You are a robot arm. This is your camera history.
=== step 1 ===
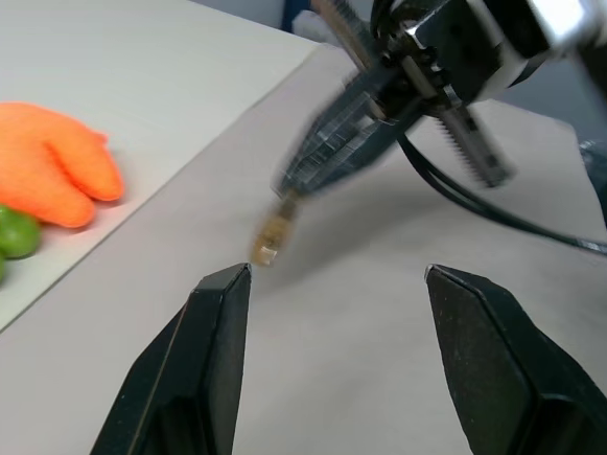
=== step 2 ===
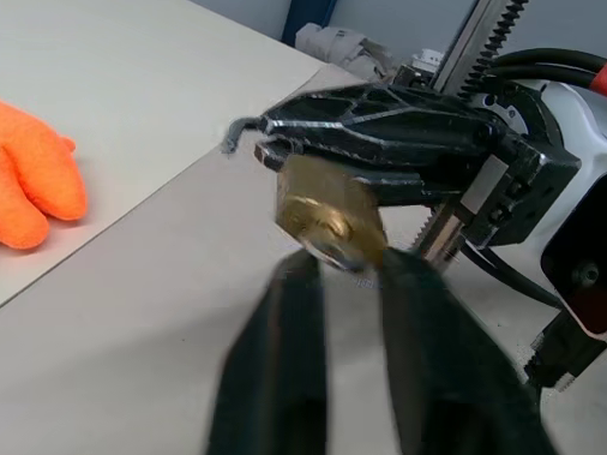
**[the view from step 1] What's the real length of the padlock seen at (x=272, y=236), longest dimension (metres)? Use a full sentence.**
End to end, the padlock seen at (x=272, y=236) spans about 0.032 m.

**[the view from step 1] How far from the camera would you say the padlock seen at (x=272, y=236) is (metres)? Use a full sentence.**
Seen from the camera, the padlock seen at (x=272, y=236) lies at a depth of 0.149 m.

